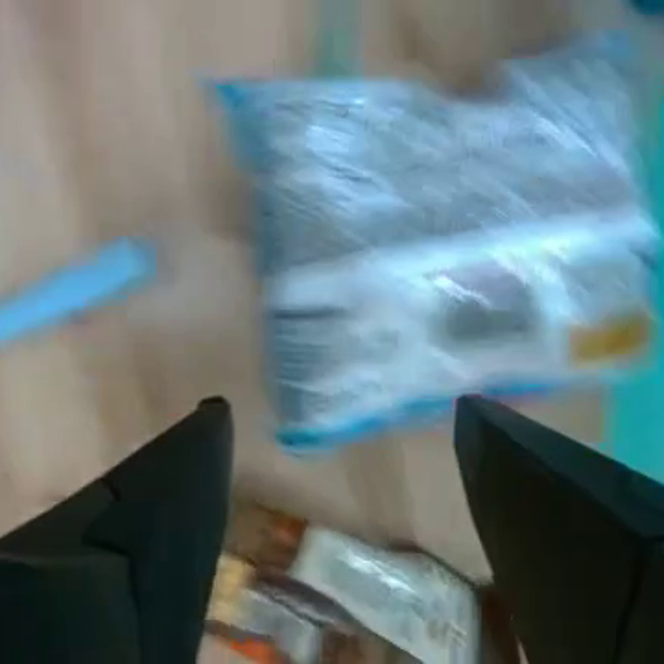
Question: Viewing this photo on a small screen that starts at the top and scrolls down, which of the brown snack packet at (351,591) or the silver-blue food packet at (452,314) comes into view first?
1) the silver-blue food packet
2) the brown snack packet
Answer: 1)

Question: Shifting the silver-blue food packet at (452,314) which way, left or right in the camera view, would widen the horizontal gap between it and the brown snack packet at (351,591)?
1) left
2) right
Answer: 2)

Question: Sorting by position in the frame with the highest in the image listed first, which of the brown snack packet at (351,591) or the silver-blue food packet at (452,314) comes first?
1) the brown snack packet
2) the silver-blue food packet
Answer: 2)

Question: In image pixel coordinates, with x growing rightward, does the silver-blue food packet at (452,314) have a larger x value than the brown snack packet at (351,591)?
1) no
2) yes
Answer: 2)

